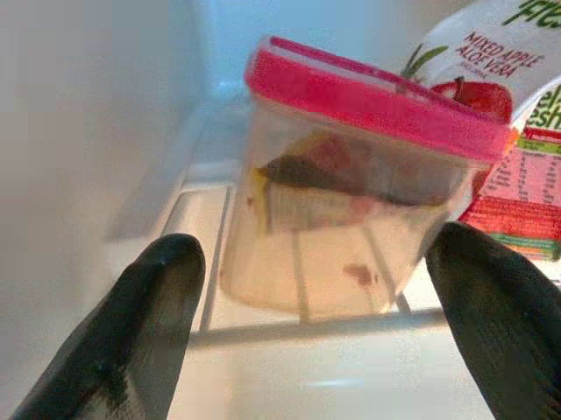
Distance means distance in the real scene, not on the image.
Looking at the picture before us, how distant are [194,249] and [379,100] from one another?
58 mm

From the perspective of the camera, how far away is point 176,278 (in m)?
0.08

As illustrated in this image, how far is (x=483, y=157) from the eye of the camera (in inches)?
3.18

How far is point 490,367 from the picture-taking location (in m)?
0.07

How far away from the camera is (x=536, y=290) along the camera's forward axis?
65 mm

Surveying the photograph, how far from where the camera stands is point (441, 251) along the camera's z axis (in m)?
0.09

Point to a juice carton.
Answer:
(516, 149)

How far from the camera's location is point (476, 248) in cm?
7.9

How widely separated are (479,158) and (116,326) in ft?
0.27

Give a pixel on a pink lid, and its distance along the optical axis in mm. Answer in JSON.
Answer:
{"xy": [372, 103], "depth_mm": 77}

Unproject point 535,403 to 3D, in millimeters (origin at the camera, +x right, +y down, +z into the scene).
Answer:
(44, 34, 61)

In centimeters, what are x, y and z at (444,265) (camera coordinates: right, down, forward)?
(4.3, 1.5, 9.3)

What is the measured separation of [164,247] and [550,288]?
8.0 centimetres

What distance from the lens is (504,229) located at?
92mm

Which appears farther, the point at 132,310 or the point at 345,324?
the point at 345,324

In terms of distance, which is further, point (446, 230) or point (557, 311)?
point (446, 230)

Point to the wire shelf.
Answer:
[299, 323]

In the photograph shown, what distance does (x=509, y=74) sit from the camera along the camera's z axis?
0.09 metres

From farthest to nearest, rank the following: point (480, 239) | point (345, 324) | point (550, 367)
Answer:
point (345, 324) → point (480, 239) → point (550, 367)

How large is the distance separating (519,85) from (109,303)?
107 mm
